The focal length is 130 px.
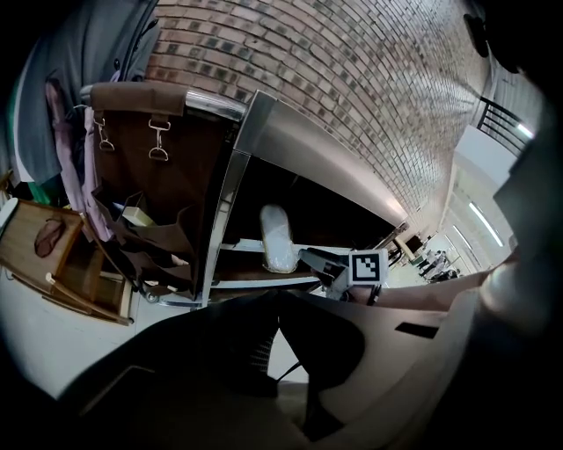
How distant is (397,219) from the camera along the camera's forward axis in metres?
0.44

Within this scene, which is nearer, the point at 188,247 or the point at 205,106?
the point at 205,106

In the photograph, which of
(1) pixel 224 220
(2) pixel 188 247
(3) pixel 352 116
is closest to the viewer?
(1) pixel 224 220

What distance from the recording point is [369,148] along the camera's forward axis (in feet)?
2.43

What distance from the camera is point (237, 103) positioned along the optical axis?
123 mm

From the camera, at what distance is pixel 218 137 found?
6.19 inches

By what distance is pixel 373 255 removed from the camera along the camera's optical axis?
214 mm

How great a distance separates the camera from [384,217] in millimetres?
391

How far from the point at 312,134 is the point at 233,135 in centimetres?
10.5

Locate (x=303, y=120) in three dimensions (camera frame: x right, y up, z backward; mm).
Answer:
(31, 129, -144)

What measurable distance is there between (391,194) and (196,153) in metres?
0.47

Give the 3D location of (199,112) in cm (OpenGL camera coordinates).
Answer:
(-9.3, 12.9, -11.6)

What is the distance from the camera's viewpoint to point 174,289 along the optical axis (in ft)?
1.22

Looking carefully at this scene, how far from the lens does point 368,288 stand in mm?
225

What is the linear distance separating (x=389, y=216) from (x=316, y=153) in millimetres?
415

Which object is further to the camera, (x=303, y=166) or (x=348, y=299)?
(x=348, y=299)

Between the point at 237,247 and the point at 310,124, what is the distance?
304 millimetres
